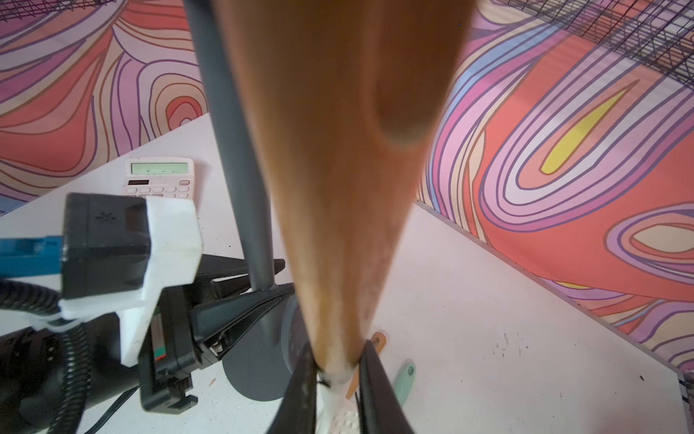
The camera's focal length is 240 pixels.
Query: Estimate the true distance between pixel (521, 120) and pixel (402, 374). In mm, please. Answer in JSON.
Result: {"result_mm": 443}
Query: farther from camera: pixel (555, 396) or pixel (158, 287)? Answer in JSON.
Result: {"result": "pixel (555, 396)"}
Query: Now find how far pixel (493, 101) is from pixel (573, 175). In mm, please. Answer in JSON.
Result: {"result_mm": 183}
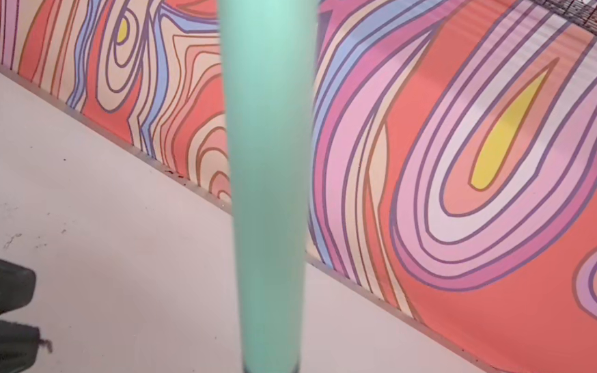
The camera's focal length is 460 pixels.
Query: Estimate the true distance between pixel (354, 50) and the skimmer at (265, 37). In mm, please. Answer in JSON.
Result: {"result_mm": 513}
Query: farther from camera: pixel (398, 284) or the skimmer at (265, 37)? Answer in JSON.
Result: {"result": "pixel (398, 284)"}
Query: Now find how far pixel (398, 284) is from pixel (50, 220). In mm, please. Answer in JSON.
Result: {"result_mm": 438}
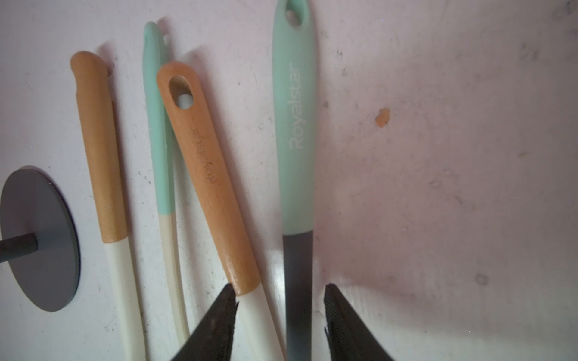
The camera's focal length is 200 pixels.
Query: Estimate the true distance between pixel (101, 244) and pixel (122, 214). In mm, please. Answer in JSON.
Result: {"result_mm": 54}
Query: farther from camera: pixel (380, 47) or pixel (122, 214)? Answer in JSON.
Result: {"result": "pixel (122, 214)"}
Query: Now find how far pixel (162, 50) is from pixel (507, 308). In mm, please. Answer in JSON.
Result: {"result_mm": 215}
